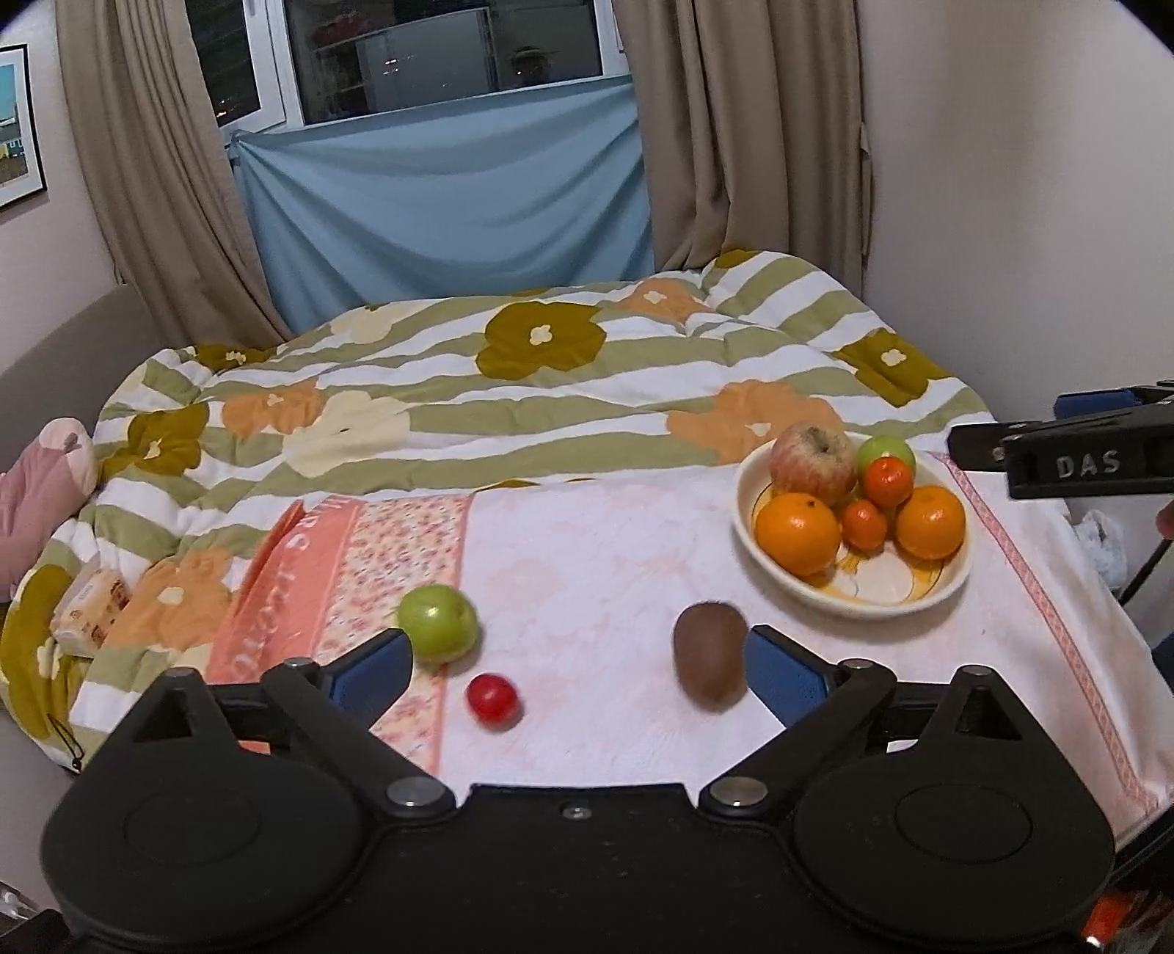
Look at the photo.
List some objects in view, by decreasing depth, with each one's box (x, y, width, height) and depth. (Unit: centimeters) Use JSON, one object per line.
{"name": "blue cloth", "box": [236, 77, 417, 256], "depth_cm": 134.0}
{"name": "beige curtain", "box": [614, 0, 257, 294], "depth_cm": 101.0}
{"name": "striped floral blanket", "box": [0, 252, 988, 512], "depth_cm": 88.9}
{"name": "green apple", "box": [857, 435, 59, 41], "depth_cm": 39.5}
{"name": "red apple", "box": [769, 422, 89, 85], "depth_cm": 37.3}
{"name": "orange fruit", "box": [841, 500, 48, 53], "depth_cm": 36.1}
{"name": "orange fruit", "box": [861, 456, 53, 52], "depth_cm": 35.3}
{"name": "white bowl", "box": [732, 443, 245, 176], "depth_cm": 35.0}
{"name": "orange fruit", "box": [754, 492, 87, 85], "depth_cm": 34.2}
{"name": "orange fruit", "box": [895, 486, 71, 75], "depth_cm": 33.7}
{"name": "green apple", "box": [397, 584, 83, 81], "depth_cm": 33.2}
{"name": "brown oval fruit", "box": [673, 602, 75, 109], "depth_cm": 31.0}
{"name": "small red tomato", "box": [466, 674, 55, 55], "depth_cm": 30.7}

